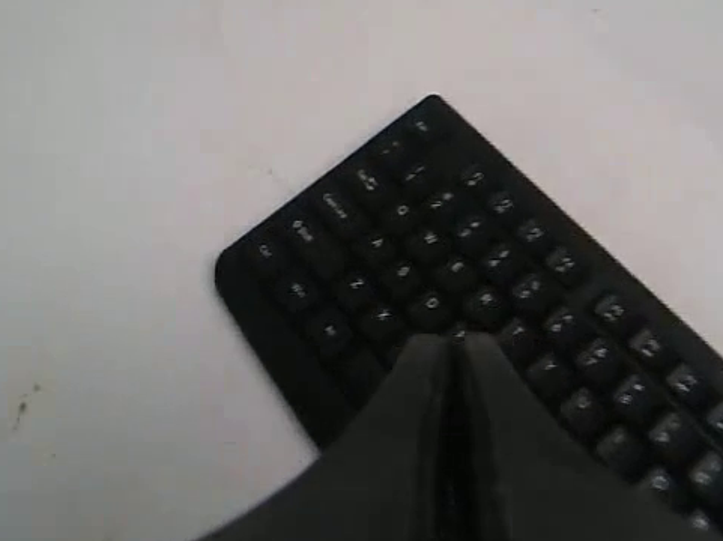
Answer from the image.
forward gap from the gripper tips along the approach axis to the keyboard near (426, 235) (inches)	8.0
fingertip-to-keyboard lateral offset (inches)	left by 0.2
